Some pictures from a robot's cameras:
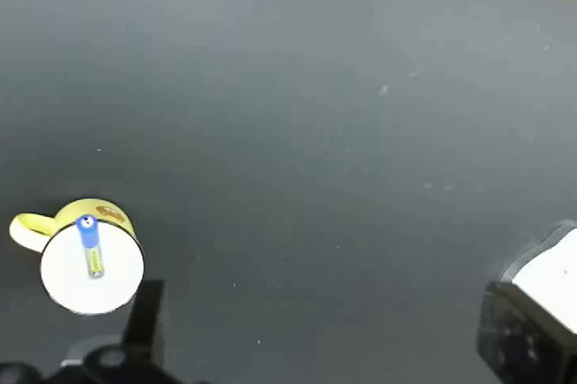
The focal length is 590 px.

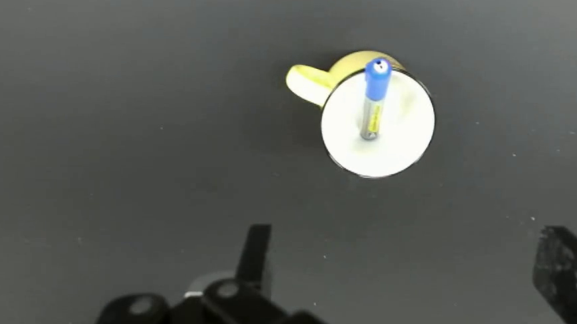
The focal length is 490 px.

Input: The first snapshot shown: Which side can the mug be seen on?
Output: left
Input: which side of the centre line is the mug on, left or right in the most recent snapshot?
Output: right
